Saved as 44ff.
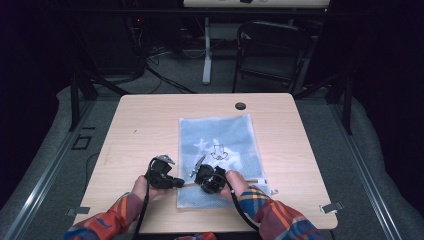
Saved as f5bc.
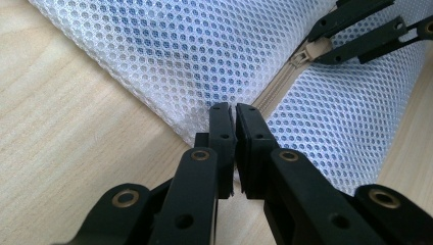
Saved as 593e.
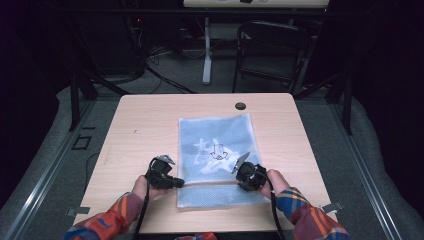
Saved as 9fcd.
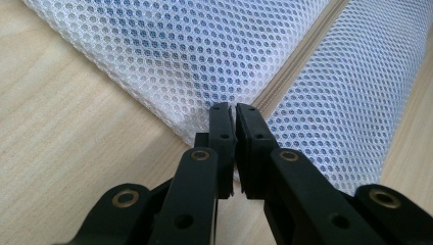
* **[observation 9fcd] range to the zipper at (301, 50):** 136 mm
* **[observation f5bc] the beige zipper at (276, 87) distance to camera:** 123 mm
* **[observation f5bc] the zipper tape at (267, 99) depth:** 113 mm
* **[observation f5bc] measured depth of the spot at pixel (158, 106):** 102 mm
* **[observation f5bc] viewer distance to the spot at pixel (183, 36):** 106 mm
